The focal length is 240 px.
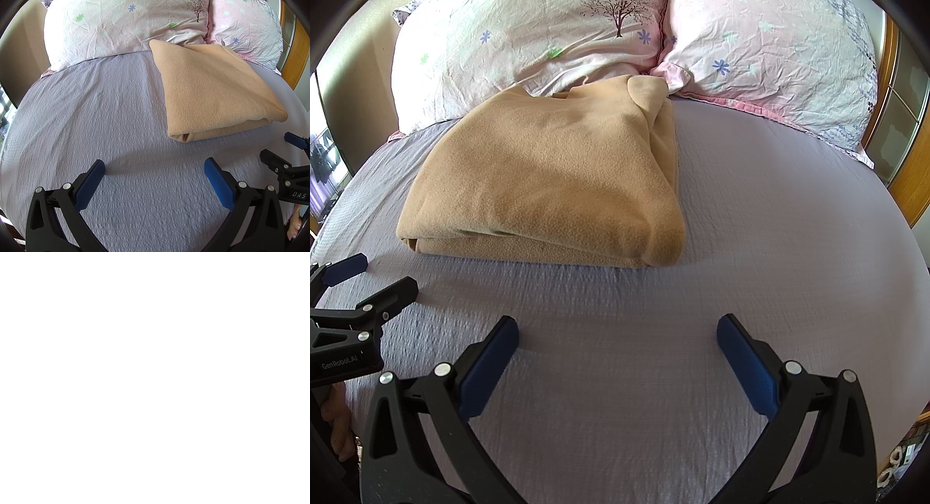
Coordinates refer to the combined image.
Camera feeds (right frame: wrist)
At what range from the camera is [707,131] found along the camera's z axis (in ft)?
0.801

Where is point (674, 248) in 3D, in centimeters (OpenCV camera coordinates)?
(2.3, -0.2, 9.6)

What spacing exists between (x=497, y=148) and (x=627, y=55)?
0.871 ft

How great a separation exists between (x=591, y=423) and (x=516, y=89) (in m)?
0.313

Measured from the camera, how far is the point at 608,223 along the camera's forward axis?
0.335ft

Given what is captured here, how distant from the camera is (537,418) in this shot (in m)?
0.090

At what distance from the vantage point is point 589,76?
26.6 centimetres

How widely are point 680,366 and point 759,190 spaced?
0.169 meters

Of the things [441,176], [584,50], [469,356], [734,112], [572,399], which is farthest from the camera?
[734,112]

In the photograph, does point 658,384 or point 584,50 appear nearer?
point 658,384

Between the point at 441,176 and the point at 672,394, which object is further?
the point at 441,176

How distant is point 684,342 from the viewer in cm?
11.4

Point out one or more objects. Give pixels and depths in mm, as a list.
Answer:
- sheet (775, 232): 156 mm

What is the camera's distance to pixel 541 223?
0.342 ft

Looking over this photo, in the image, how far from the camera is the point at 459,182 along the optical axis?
0.374 ft

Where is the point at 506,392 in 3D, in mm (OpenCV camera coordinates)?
(-57, 70, 96)

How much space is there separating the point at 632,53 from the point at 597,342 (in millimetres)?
370

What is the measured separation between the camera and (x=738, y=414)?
0.292ft
